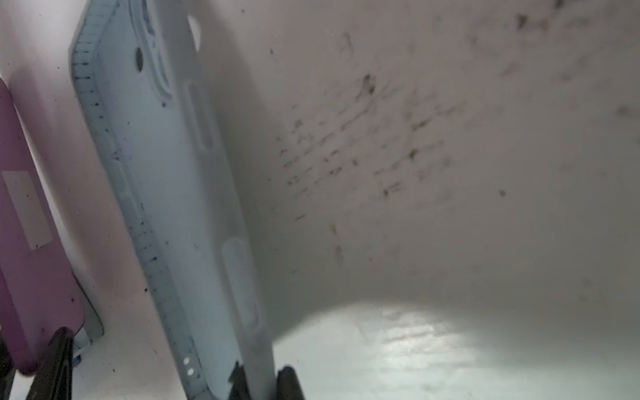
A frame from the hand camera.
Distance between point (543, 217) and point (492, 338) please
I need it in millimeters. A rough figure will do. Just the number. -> 31
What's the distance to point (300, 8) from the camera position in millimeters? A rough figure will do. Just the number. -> 83
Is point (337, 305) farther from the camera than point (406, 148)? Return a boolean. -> true
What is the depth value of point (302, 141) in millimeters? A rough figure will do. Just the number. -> 96
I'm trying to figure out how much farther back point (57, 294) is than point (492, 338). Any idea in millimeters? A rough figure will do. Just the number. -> 76
